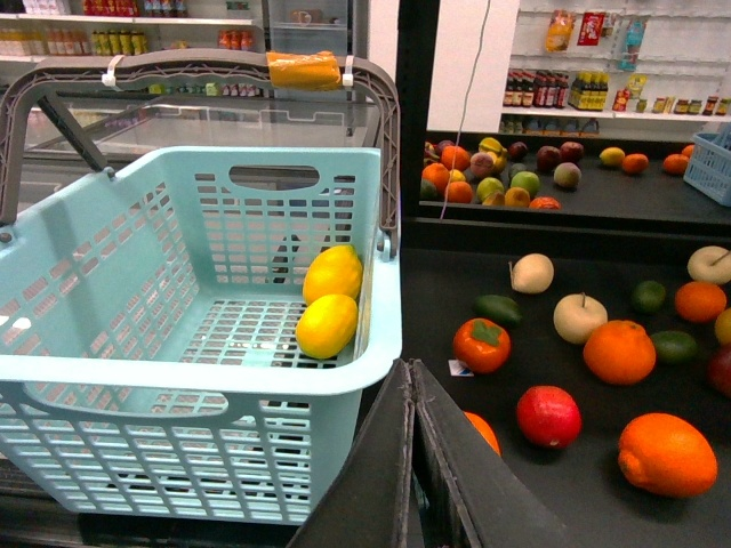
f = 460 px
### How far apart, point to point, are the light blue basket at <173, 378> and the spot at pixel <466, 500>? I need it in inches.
They're about 7.0 in apart.

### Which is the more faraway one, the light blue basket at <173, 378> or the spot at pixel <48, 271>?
That's the spot at pixel <48, 271>.

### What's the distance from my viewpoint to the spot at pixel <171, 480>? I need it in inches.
11.8 in, roughly.

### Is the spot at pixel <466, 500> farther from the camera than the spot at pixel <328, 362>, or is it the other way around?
The spot at pixel <328, 362> is more distant.

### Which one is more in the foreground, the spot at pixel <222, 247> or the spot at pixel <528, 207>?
The spot at pixel <222, 247> is closer.

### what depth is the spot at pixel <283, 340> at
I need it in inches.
The camera is 20.4 in from the spot at pixel <283, 340>.

